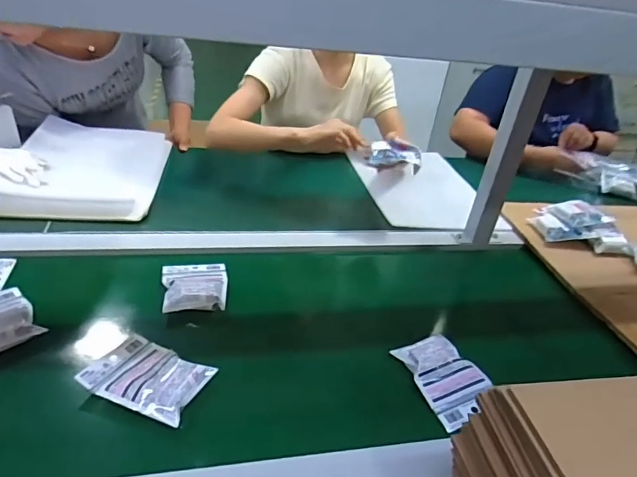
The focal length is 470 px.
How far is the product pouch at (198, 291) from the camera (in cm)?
72.6
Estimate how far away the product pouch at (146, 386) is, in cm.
56.5
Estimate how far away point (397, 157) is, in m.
0.872
